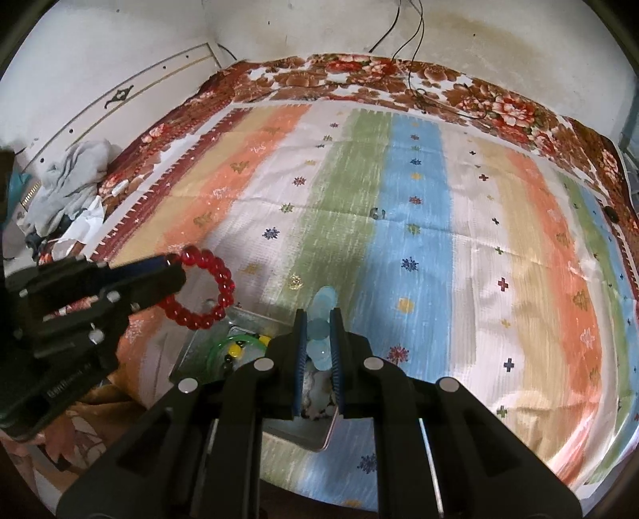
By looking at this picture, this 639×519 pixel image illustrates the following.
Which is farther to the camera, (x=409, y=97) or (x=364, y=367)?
(x=409, y=97)

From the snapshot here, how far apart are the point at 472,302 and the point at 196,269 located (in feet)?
1.180

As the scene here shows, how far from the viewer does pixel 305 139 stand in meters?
0.481

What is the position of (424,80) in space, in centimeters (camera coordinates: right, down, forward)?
(38.2, -65.2, 66.1)

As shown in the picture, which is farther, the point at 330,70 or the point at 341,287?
the point at 330,70

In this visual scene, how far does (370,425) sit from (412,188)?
0.347 meters

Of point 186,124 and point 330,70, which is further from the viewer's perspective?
point 330,70

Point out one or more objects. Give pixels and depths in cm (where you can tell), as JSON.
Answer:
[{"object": "open metal tin", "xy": [208, 339], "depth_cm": 21.7}, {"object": "pale blue bead bracelet", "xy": [322, 331]}]

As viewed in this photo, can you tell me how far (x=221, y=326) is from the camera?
0.236 metres

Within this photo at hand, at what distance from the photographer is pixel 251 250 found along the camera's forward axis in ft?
1.058

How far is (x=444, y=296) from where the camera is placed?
10.49 inches

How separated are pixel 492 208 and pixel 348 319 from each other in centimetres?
31.4

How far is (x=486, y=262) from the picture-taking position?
28.7 centimetres

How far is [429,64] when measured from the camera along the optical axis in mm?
660

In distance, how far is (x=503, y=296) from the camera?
0.845 feet

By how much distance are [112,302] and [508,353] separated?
1.162 feet

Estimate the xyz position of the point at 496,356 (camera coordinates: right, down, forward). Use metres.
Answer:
(0.202, 0.112, 0.210)

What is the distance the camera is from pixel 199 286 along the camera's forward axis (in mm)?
291
